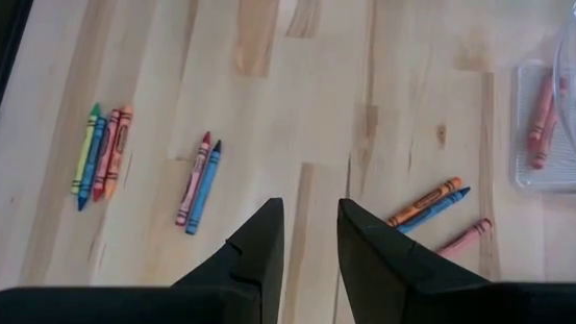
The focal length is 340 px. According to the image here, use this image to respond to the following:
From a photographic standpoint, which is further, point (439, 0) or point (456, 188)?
point (439, 0)

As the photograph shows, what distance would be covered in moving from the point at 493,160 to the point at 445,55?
0.367 ft

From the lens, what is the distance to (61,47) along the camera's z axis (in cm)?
35.5

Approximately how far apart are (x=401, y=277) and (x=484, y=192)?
29.0 centimetres

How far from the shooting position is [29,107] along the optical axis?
34.2 cm

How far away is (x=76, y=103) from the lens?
0.341 metres

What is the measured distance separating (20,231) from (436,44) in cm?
44.6

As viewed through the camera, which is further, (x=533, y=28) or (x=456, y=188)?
(x=533, y=28)

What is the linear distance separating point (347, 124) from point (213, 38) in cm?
16.6

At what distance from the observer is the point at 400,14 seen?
1.136ft

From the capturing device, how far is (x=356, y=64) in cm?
33.7

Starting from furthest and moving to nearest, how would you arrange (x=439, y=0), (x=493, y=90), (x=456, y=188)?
(x=439, y=0), (x=493, y=90), (x=456, y=188)

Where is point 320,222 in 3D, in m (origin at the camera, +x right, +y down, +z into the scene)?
(0.029, 0.055, 0.309)

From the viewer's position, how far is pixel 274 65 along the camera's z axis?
0.341m

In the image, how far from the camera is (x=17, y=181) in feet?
1.073

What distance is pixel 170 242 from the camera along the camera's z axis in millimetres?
310

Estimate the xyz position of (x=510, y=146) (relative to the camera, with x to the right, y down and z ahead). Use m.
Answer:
(0.207, -0.015, 0.314)

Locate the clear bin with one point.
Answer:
(570, 131)
